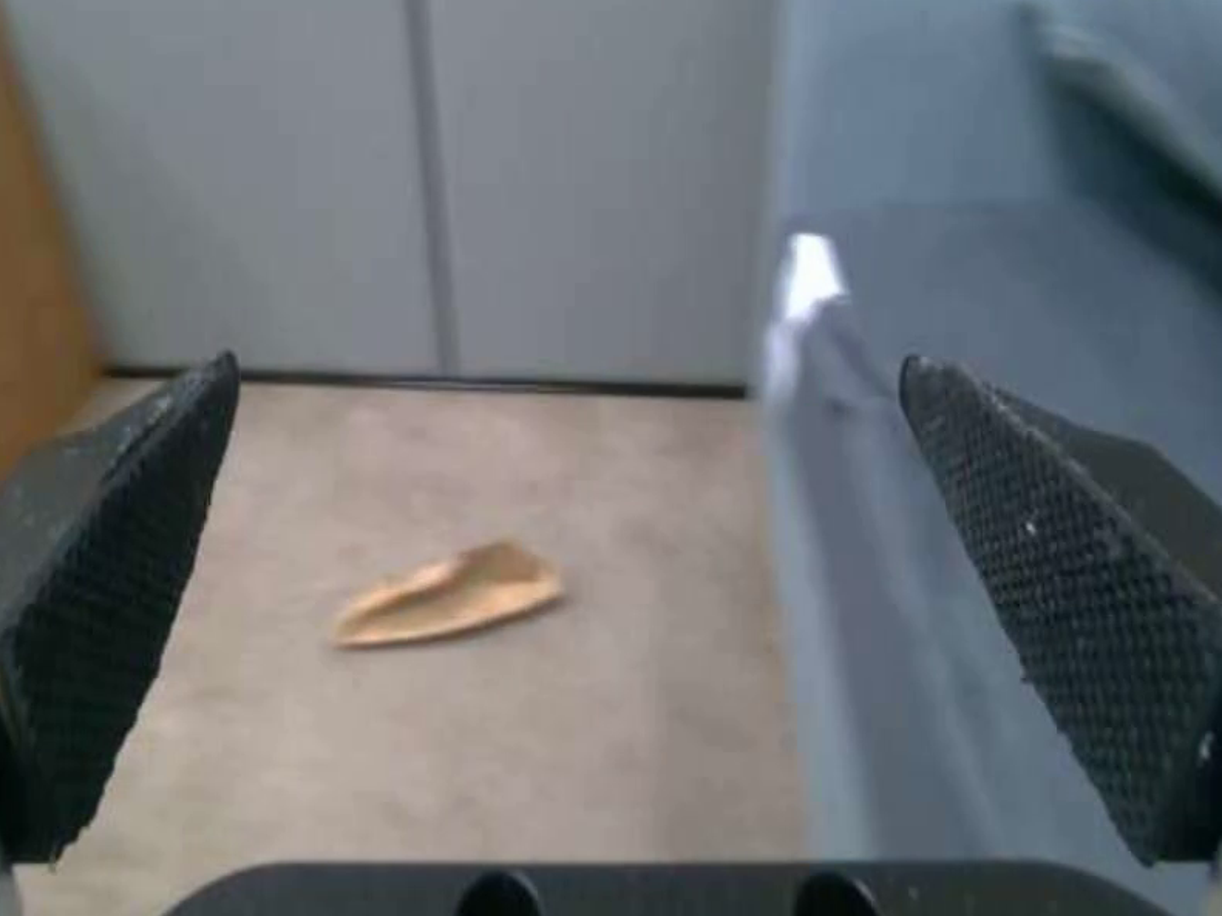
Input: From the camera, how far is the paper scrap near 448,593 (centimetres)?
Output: 77.7 cm
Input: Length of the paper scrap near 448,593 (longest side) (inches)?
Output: 9.1 in
